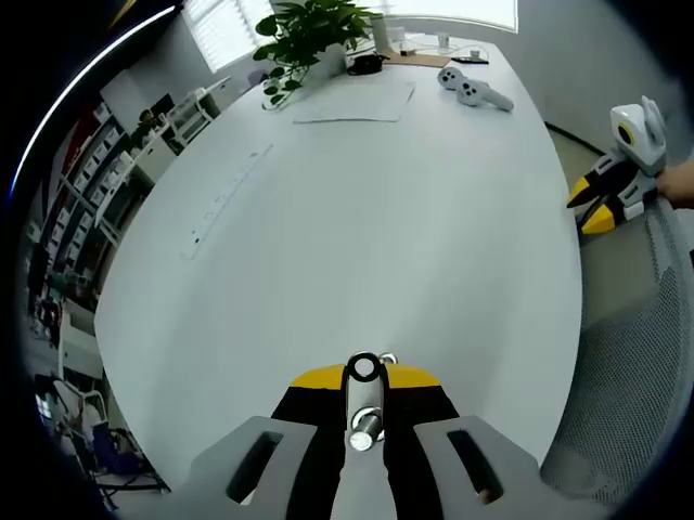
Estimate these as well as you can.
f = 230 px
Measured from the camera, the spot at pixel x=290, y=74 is 20.0 inches away.
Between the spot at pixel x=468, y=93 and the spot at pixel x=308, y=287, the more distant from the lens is the spot at pixel x=468, y=93.
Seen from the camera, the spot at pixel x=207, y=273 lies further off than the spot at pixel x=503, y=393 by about 5.5 inches.
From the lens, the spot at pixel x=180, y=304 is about 11.5 inches away.
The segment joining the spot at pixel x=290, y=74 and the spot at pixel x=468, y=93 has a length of 20.8 inches.
